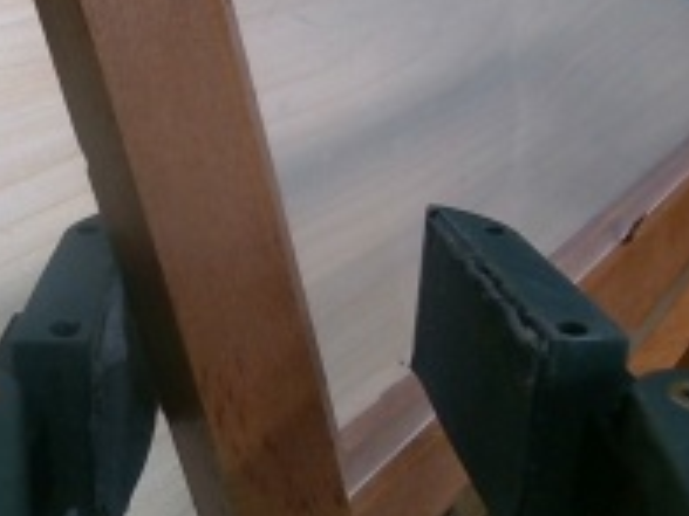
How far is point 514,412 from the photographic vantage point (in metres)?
0.08

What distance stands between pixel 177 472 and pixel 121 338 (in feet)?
0.31

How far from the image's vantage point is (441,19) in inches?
5.41

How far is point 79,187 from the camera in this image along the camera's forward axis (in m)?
0.20

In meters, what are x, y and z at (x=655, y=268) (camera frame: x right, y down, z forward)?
(0.071, 0.002, 0.194)

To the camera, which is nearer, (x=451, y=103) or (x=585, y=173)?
(x=451, y=103)

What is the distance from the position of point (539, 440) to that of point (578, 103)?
0.13 m

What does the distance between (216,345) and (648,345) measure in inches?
4.56

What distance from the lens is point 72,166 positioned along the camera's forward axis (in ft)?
0.68

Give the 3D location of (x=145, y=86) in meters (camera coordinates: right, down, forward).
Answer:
(-0.020, -0.017, 0.073)

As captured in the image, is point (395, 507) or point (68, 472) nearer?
point (68, 472)

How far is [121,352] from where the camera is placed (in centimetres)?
7.7

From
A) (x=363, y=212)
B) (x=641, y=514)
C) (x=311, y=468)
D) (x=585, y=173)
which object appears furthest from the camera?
(x=585, y=173)

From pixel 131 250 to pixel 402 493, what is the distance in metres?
0.05

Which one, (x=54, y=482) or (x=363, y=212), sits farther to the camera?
(x=363, y=212)

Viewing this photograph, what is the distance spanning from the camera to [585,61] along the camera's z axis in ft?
0.61

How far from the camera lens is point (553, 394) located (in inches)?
2.91

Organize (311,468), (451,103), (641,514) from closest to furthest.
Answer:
(641,514)
(311,468)
(451,103)

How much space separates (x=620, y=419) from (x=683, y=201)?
0.15 metres

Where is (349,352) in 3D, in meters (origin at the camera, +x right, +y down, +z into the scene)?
(0.000, 0.012, 0.101)

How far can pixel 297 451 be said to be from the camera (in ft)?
0.28

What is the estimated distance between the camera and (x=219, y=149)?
8.1 cm

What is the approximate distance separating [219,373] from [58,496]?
0.02 m
